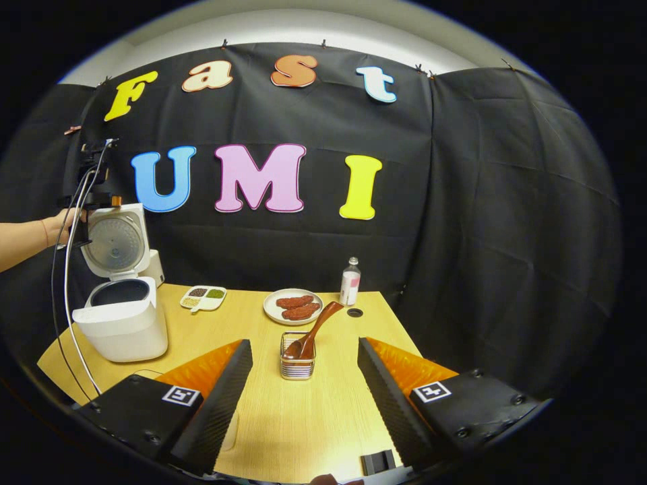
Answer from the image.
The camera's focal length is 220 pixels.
the chopstick holder near (297, 364) vs pixel (416, 204) nearer camera = chopstick holder near (297, 364)
pixel (479, 316) vs pixel (415, 103) nearer camera = pixel (479, 316)
farther item, pixel (406, 293) vs pixel (173, 378) = pixel (406, 293)
farther object (pixel (256, 361) | pixel (240, 304)) = pixel (240, 304)
